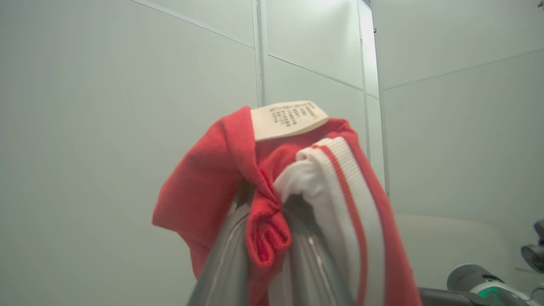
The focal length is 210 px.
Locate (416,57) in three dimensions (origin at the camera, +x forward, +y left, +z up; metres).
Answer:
(1.124, -0.814, 0.503)

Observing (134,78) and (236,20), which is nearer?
(134,78)

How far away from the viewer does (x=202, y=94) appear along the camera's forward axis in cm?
67.9

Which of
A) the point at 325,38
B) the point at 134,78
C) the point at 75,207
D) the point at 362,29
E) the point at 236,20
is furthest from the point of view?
the point at 362,29

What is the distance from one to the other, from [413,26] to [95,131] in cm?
148.0

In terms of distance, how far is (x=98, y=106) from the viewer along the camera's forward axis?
493mm

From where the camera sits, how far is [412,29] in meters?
1.095

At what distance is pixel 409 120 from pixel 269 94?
68.8cm

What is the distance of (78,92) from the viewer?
1.528ft

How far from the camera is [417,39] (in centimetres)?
109.4

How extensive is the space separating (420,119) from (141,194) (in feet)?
3.832

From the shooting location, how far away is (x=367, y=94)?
1353 mm

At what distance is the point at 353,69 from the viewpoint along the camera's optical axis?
1272 millimetres

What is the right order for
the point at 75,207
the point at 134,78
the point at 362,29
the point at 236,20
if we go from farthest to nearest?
the point at 362,29 > the point at 236,20 > the point at 134,78 > the point at 75,207

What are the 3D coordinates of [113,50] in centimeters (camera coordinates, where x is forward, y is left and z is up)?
(51.3, 40.1, 24.7)

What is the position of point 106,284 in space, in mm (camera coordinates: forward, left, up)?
(493, 407, -344)

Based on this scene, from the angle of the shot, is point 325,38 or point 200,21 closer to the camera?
point 200,21

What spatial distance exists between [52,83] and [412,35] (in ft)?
4.901

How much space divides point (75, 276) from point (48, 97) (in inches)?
16.15

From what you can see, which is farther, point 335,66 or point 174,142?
point 335,66

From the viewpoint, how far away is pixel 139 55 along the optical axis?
0.554 meters

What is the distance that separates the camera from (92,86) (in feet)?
1.589

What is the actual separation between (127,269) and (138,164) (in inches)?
10.91
